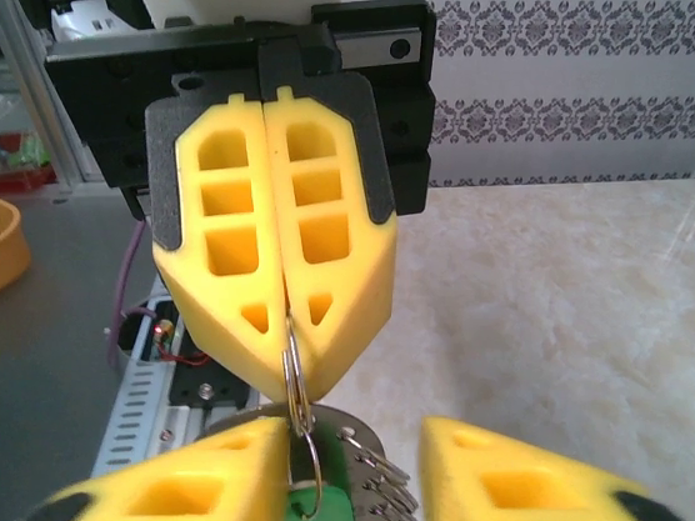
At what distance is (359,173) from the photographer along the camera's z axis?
105 millimetres

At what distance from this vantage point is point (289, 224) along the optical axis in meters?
0.10

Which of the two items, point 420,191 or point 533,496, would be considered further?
point 420,191

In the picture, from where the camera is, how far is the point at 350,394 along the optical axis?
0.45 m

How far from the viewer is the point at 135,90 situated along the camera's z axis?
12.5 cm

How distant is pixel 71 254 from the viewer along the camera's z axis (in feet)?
1.96

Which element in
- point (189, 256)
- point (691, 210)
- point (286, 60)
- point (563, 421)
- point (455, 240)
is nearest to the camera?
point (189, 256)

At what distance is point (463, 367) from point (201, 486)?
0.43 metres

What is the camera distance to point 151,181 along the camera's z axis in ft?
0.34

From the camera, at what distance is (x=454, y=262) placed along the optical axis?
0.59 metres

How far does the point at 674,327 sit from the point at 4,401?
0.67 meters

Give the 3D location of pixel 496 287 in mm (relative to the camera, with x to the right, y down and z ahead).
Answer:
(171, 31, 561)

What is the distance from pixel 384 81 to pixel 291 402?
0.10 m

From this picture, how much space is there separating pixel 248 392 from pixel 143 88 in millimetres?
362

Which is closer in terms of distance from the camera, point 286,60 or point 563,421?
point 286,60

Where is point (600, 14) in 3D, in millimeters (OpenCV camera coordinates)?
(338, -329, 643)

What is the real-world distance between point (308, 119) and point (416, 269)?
19.13 inches

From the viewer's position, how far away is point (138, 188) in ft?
0.51

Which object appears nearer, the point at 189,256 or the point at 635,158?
the point at 189,256

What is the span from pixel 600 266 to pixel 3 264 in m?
0.68

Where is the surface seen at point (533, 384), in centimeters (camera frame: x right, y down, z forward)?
(17.5, 11.7, 46.3)

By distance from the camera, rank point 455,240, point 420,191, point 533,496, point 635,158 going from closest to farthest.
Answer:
1. point 533,496
2. point 420,191
3. point 455,240
4. point 635,158

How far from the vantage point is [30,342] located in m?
0.49
